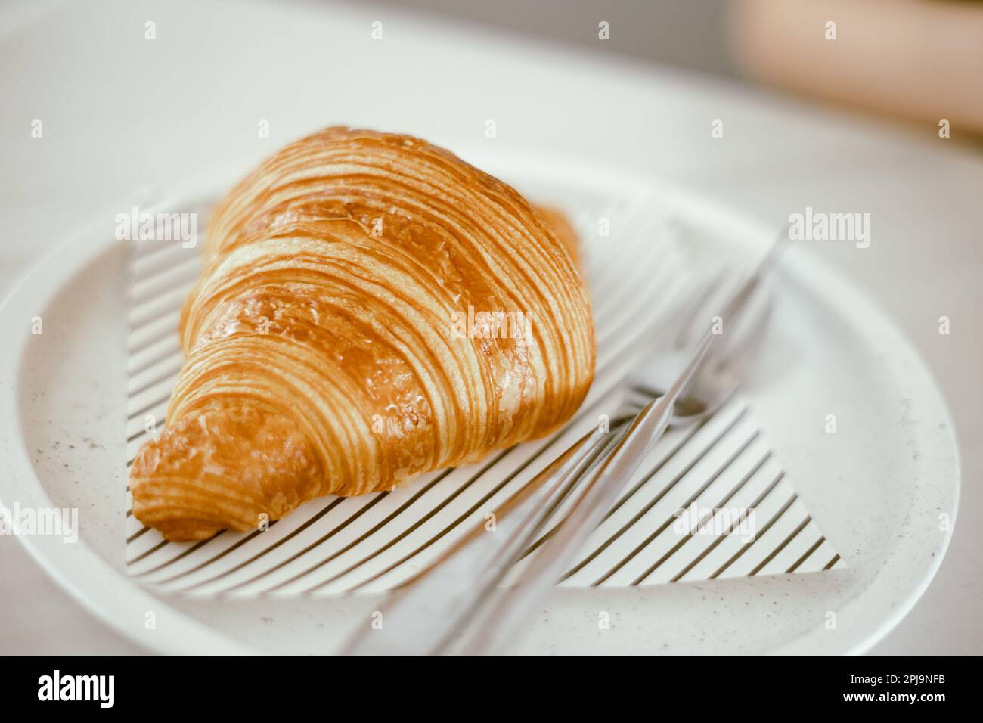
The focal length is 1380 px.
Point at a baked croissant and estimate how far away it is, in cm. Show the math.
Position in the image: (362, 333)
Edge pixels: (130, 478), (543, 222)
Apparent size = √((543 − 130)² + (478 − 222)²) = 486 px
Physical size ≈ 11.7 cm
Distance = focal length × physical size ÷ apparent size = 1380 × 11.7 ÷ 486 = 33.2 cm
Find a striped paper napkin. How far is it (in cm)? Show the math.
Position in the image: (421, 519)
Edge pixels: (131, 460), (779, 464)
Apparent size = √((779 − 131)² + (464 − 460)²) = 648 px
Physical size ≈ 16.3 cm
Distance = focal length × physical size ÷ apparent size = 1380 × 16.3 ÷ 648 = 34.7 cm
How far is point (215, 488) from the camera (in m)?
0.313
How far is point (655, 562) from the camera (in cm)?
33.1
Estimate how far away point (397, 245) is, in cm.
33.4
